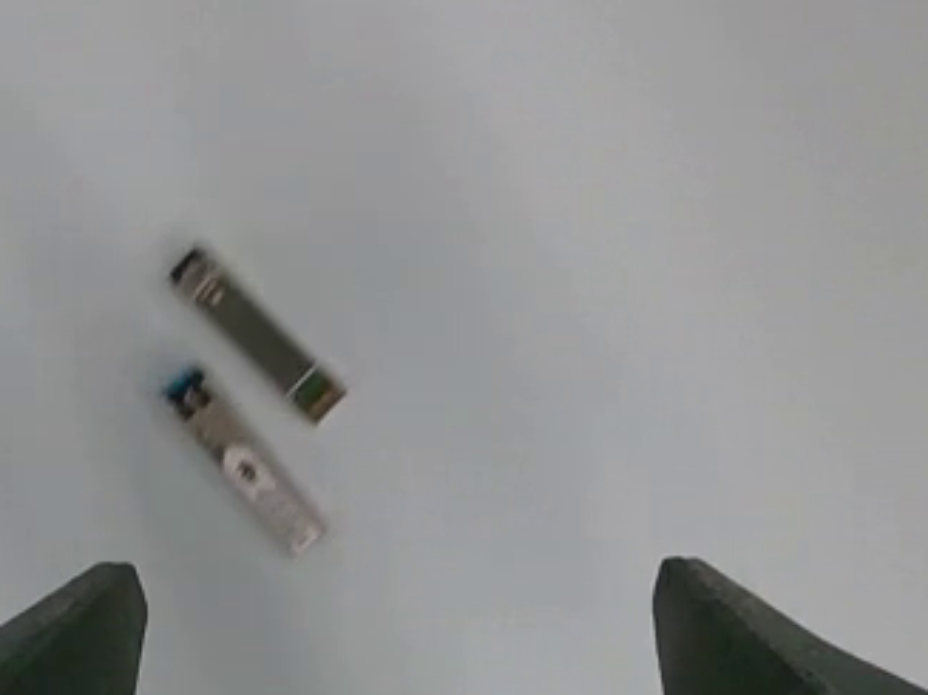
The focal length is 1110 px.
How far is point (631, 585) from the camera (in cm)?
31.1
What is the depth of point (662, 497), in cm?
30.9
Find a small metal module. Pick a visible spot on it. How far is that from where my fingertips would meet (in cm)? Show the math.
Where the fingertips would meet: pixel (396, 589), depth ≈ 14.9 cm
Small metal module: pixel (208, 285), depth ≈ 31.2 cm
Forward = object depth − fingertip depth = 31.2 − 14.9 = 16.3 cm
Right of the fingertips ≈ -5.5 cm
Down from the fingertips ≈ -6.6 cm
Total distance = √(forward² + right² + down²) = √(16.3² + (-5.5)² + (-6.6)²) = 18.4 cm
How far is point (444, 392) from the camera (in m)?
0.311
